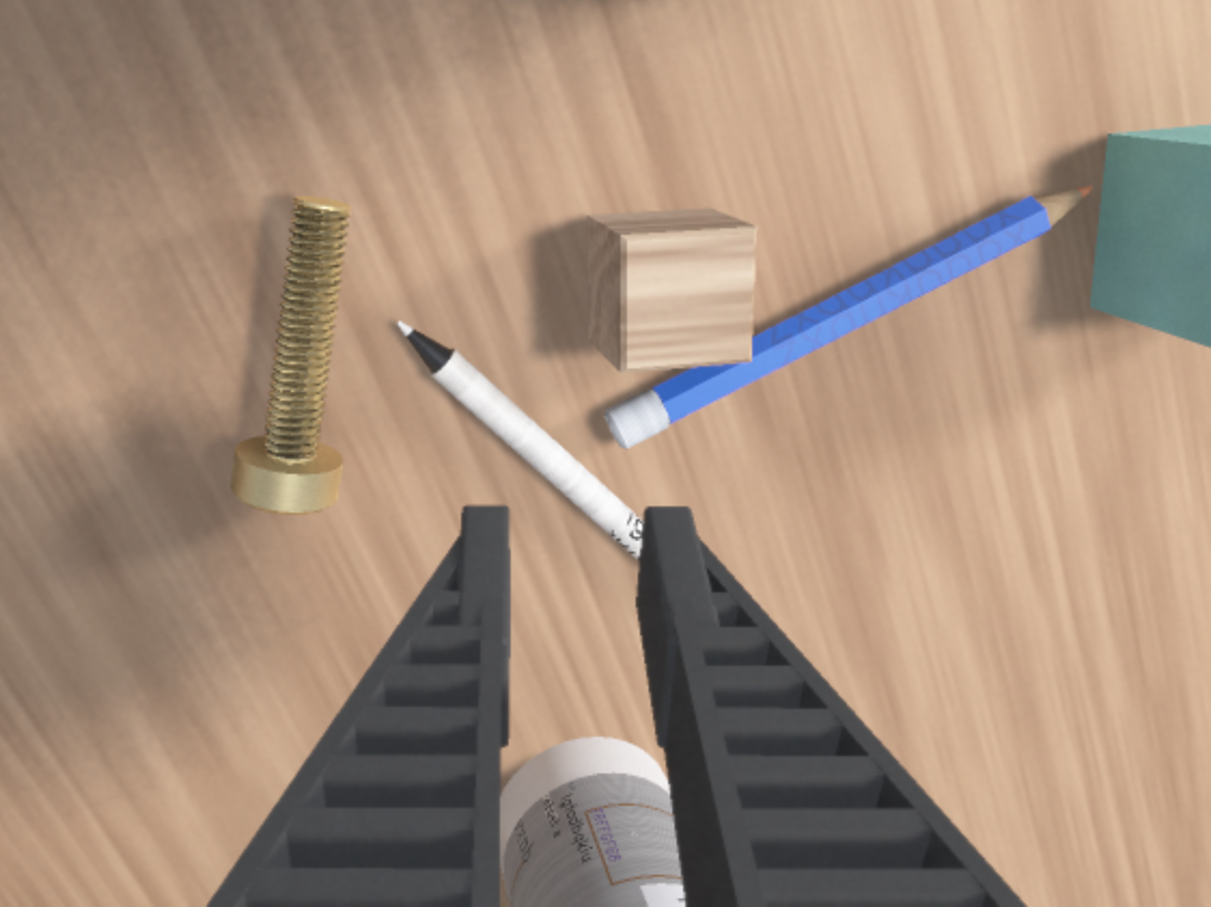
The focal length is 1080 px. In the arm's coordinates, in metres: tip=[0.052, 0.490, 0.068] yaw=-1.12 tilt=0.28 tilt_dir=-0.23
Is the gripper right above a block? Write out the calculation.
Block: pixel (671, 289)
Where the gripper would land: (469, 358)
Error right in the picture: about 0.037 m
Error up in the picture: about 0.021 m
Picture right, in the arm's axes = (cos(yaw), sin(yaw)) = (cos(-1.12), sin(-1.12)) = (0.436, -0.900)
Picture up, in the arm's axes = (-sin(yaw), cos(yaw)) = (0.900, 0.436)
Move = error right * picture right + error up * picture up = 0.037 * (0.436, -0.900) + 0.021 * (0.900, 0.436) = (0.035, -0.024) m
Goal = tip + move = (0.052, 0.490) + (0.035, -0.024) = (0.087, 0.466) m
Distance to move = sqrt(0.035^2 + (-0.024)^2) = 0.042 m
Lined up (within 0.02 m)? 0.042 >= 0.02, so no
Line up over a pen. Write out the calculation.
Pen: pixel (529, 440)
Where the gripper would land: (469, 358)
Error right in the picture: about 0.012 m
Error up in the picture: about -0.018 m
Picture right, in the arm's axes = (cos(yaw), sin(yaw)) = (cos(-1.12), sin(-1.12)) = (0.436, -0.900)
Picture up, in the arm's axes = (-sin(yaw), cos(yaw)) = (0.900, 0.436)
Move = error right * picture right + error up * picture up = 0.012 * (0.436, -0.900) + (-0.018) * (0.900, 0.436) = (-0.011, -0.019) m
Goal = tip + move = (0.052, 0.490) + (-0.011, -0.019) = (0.041, 0.471) m
Distance to move = sqrt((-0.011)^2 + (-0.019)^2) = 0.022 m
Lined up before the move (within 0.02 m)? 0.022 >= 0.02, so no
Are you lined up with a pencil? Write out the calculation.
Pencil: pixel (841, 315)
Where the gripper would land: (469, 358)
Error right in the picture: about 0.084 m
Error up in the picture: about 0.009 m
Picture right, in the arm's axes = (cos(yaw), sin(yaw)) = (cos(-1.12), sin(-1.12)) = (0.436, -0.900)
Picture up, in the arm's axes = (-sin(yaw), cos(yaw)) = (0.900, 0.436)
Move = error right * picture right + error up * picture up = 0.084 * (0.436, -0.900) + 0.009 * (0.900, 0.436) = (0.045, -0.072) m
Goal = tip + move = (0.052, 0.490) + (0.045, -0.072) = (0.097, 0.418) m
Distance to move = sqrt(0.045^2 + (-0.072)^2) = 0.085 m
Lined up (within 0.02 m)? 0.085 >= 0.02, so no
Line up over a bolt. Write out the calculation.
Bolt: pixel (302, 356)
Where the gripper would land: (469, 358)
Error right in the picture: about -0.037 m
Error up in the picture: about 0.007 m
Picture right, in the arm's axes = (cos(yaw), sin(yaw)) = (cos(-1.12), sin(-1.12)) = (0.436, -0.900)
Picture up, in the arm's axes = (-sin(yaw), cos(yaw)) = (0.900, 0.436)
Move = error right * picture right + error up * picture up = -0.037 * (0.436, -0.900) + 0.007 * (0.900, 0.436) = (-0.010, 0.036) m
Goal = tip + move = (0.052, 0.490) + (-0.010, 0.036) = (0.042, 0.526) m
Distance to move = sqrt((-0.010)^2 + 0.036^2) = 0.037 m
Lined up before the move (within 0.02 m)? 0.037 >= 0.02, so no
